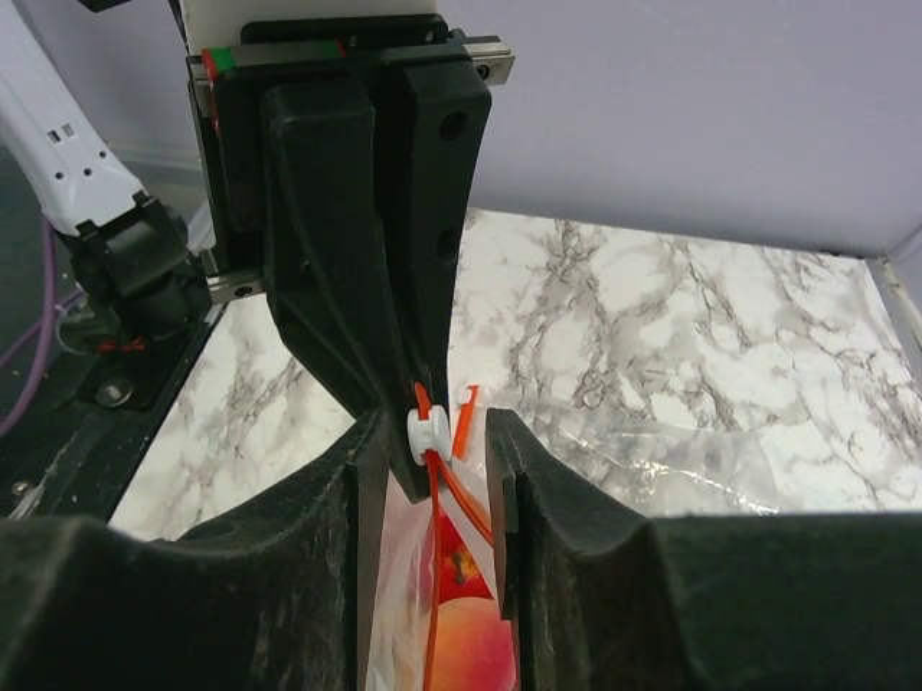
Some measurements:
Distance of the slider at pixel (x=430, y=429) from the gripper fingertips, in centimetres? 0.9
